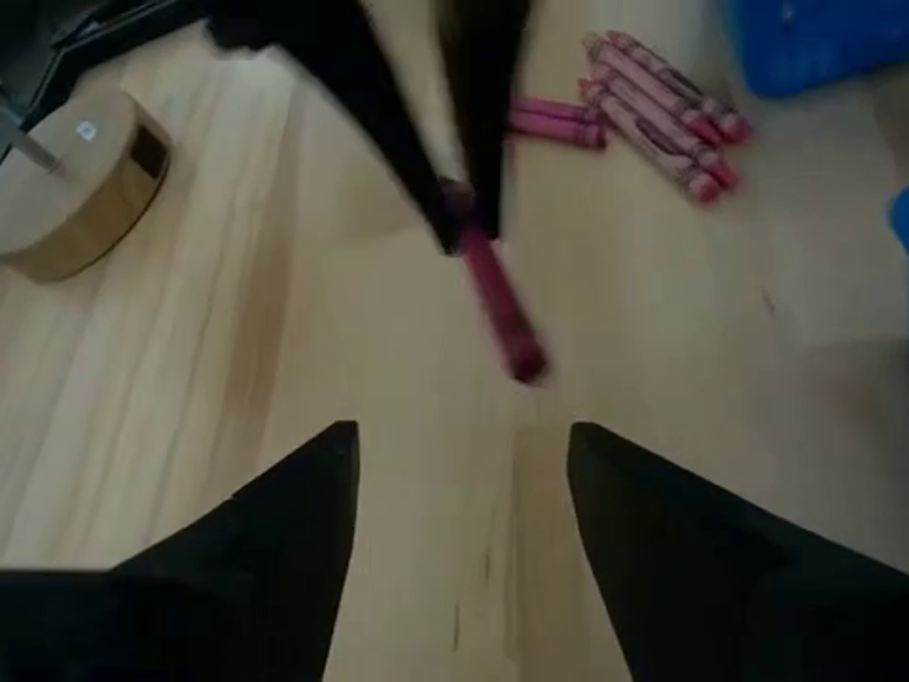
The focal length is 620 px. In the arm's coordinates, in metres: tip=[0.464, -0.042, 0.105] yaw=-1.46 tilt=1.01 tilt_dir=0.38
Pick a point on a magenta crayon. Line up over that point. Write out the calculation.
Magenta crayon: pixel (642, 133)
Spot straight below the gripper: (579, 585)
Error right in the image ≈ 0.056 m
Error up in the image ≈ 0.166 m
Image right, in the arm's axes = (cos(yaw), sin(yaw)) = (cos(-1.46), sin(-1.46)) = (0.111, -0.994)
Image up, in the arm's axes = (-sin(yaw), cos(yaw)) = (0.994, 0.111)
Move = error right × image right + error up × image up = 0.056 × (0.111, -0.994) + 0.166 × (0.994, 0.111) = (0.171, -0.037) m
Goal = tip + move = (0.464, -0.042) + (0.171, -0.037) = (0.635, -0.079) m
Distance to move = √(0.171² + (-0.037)²) = 0.175 m
Lined up already (within 0.02 m)? 0.175 ≥ 0.02, so no
